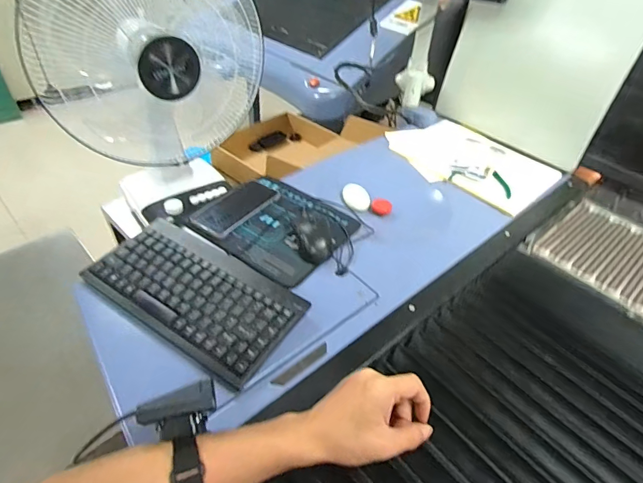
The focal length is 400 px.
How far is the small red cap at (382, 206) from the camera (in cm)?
78.3
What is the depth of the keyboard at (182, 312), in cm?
54.5
